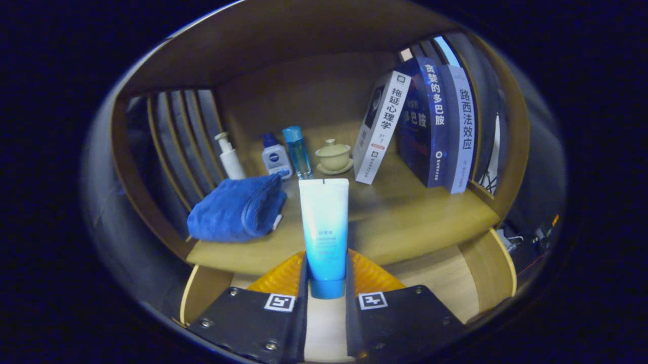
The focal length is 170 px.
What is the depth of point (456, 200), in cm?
20.7
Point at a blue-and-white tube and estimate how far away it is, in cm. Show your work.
Position in the image: (325, 232)
Endpoints: (304, 239), (347, 239)
Size in pixels = 347 - 304 = 43 px
Actual size ≈ 3.3 cm
Depth = focal length · actual size / size in pixels = 170 · 3.3 / 43 = 13.0 cm
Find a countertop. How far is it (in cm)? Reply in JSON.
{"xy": [425, 222], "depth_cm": 19.2}
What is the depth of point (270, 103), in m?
0.368
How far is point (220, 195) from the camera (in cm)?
25.1
